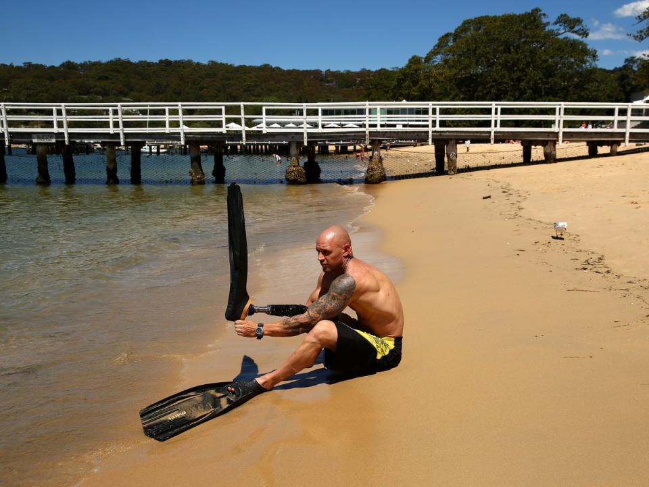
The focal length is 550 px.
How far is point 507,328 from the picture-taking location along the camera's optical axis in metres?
4.14

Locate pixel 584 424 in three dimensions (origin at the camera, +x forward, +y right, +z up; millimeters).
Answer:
(2725, 1280, -890)

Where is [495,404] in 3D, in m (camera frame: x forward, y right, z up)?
(3.02, 0.94, -0.88)

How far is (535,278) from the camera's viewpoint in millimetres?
5285

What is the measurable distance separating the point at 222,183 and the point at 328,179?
4.33m

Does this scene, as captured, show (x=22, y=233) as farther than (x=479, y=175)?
No

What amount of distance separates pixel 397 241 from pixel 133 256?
400 centimetres

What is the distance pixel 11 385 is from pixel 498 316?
3658 millimetres

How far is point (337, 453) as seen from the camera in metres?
2.70

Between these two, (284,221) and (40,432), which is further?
(284,221)

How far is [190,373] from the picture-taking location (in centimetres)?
402

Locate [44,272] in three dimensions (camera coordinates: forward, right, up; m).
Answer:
(7.36, -3.73, -0.39)

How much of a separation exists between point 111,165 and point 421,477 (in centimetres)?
2244

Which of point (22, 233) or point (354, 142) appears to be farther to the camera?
point (354, 142)

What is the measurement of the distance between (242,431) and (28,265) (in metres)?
6.14

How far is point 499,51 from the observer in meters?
45.1

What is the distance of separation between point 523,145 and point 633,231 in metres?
13.8

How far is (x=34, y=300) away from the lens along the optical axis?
605 cm

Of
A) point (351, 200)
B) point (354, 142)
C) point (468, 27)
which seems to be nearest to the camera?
point (351, 200)

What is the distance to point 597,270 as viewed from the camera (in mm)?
5238

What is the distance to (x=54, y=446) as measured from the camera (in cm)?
309

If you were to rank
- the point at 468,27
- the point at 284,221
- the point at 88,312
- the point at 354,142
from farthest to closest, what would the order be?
the point at 468,27
the point at 354,142
the point at 284,221
the point at 88,312

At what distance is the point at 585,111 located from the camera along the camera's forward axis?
46.3 meters
